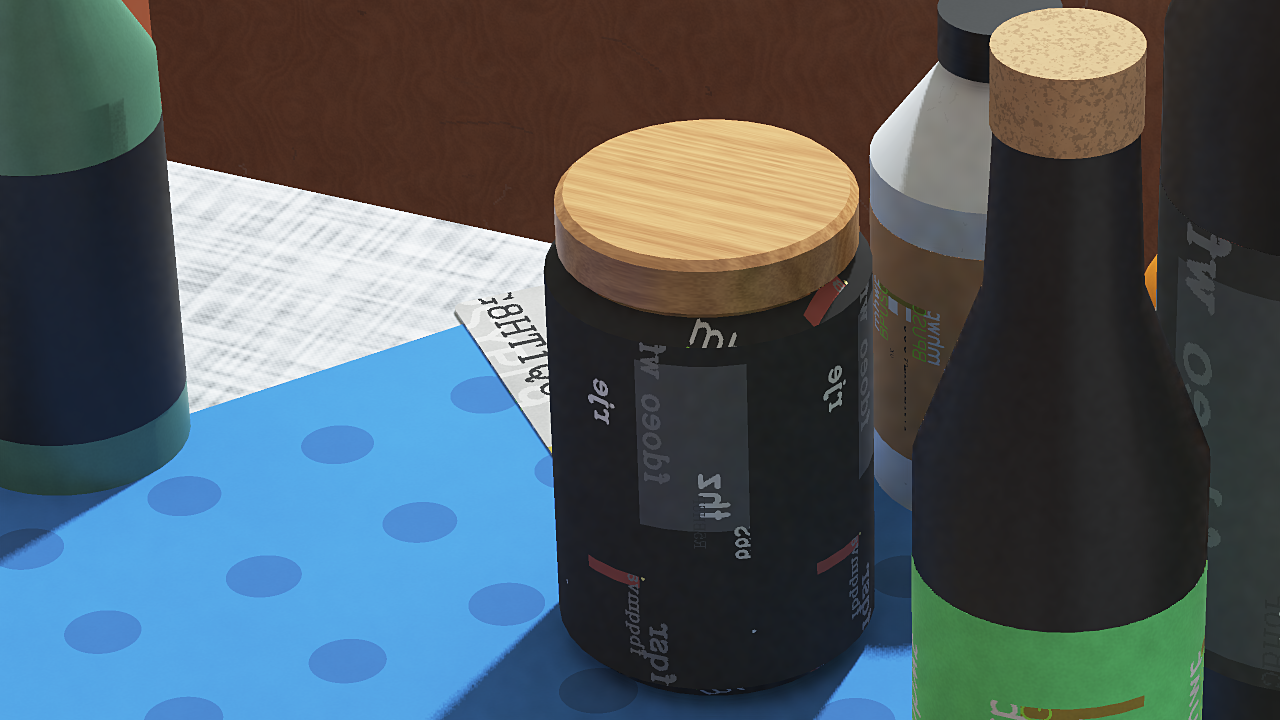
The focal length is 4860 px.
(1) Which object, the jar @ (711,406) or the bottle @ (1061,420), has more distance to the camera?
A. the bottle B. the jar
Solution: B
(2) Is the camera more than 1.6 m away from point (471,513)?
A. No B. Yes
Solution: A
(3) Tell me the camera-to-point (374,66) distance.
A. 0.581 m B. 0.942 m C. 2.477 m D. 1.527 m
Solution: D
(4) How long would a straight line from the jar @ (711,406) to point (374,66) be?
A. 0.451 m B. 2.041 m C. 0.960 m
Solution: A
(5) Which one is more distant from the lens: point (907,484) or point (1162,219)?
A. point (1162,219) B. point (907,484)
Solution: B
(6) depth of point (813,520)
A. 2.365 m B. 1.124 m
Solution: B
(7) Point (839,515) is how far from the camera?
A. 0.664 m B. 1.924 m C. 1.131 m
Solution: C
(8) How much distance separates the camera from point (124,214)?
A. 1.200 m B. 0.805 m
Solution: A
